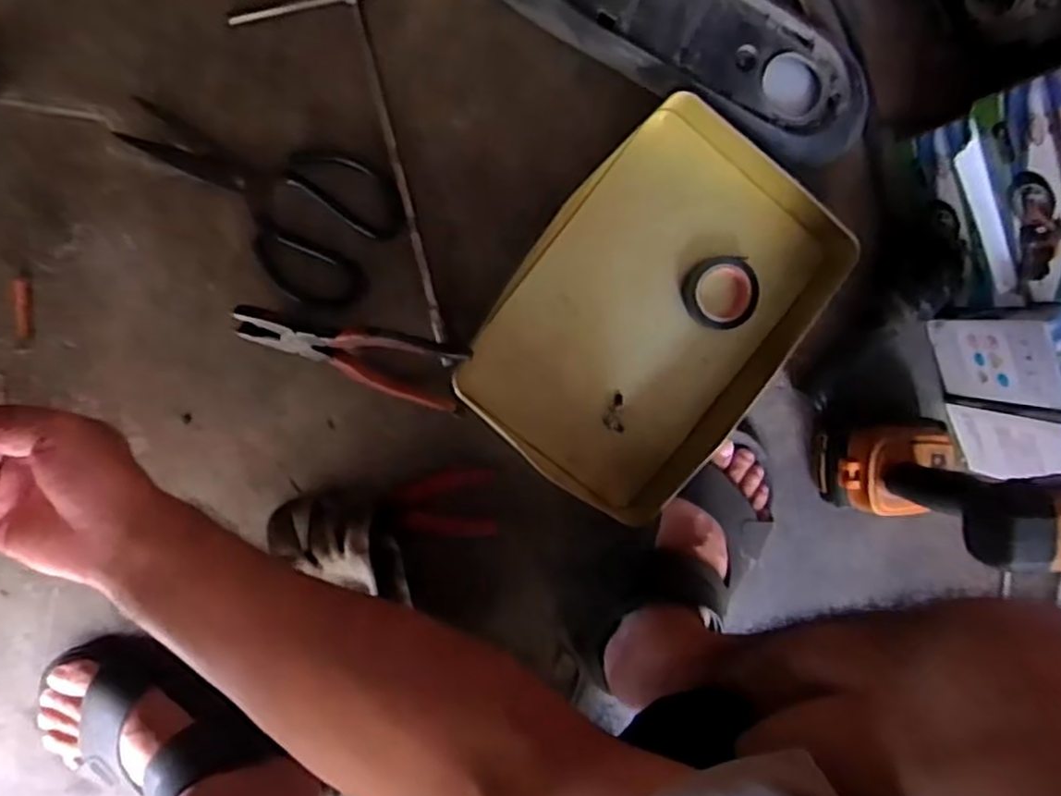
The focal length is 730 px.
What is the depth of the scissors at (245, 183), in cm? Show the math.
Edge pixels: (111, 132), (365, 293)
Actual span across the view ≈ 24.0 cm
Span in pixels = √((365 - 111)² + (293 - 132)²) = 301 px
Distance from the camera = focal length × actual span / span in pixels = 730 × 24.0 / 301 = 58.2 cm
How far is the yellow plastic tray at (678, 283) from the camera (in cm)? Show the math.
Edge pixels: (776, 163), (526, 460)
Actual span across the view ≈ 32.7 cm
Span in pixels = √((776 - 526)² + (460 - 163)²) = 388 px
Distance from the camera = focal length × actual span / span in pixels = 730 × 32.7 / 388 = 61.5 cm
